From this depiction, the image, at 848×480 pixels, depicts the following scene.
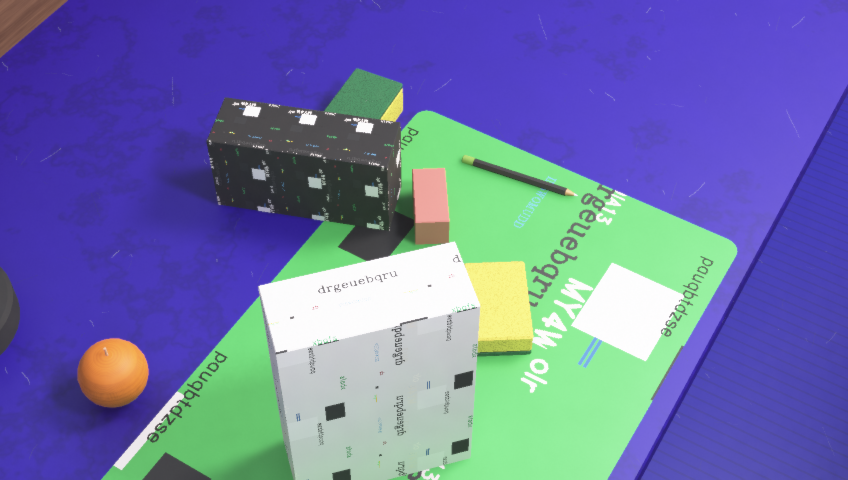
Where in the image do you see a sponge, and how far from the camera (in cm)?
(502, 308), 115.8 cm

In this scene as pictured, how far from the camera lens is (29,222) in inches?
49.61

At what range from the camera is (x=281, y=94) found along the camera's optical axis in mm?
1377

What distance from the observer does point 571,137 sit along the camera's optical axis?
1337mm

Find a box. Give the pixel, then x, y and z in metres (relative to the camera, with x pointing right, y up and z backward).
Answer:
(306, 163), at (-0.113, 0.073, -1.198)

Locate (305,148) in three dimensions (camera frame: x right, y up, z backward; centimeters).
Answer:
(-11.3, 8.7, -119.5)

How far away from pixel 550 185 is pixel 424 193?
5.38 inches

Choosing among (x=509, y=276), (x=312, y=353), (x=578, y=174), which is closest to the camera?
(x=312, y=353)

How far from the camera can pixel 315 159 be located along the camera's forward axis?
3.907 ft

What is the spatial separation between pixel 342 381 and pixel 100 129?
0.54m

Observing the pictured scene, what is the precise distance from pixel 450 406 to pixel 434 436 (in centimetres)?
4.3

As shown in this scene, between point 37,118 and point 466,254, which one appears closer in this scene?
point 466,254

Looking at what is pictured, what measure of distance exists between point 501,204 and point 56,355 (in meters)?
0.46

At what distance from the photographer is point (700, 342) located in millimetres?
1170

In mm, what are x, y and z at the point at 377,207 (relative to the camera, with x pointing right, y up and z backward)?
(-46, 32, -1228)

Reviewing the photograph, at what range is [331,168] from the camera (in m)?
1.20

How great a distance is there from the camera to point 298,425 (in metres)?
0.97

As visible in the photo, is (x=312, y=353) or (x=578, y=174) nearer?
(x=312, y=353)

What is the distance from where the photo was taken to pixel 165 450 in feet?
3.59
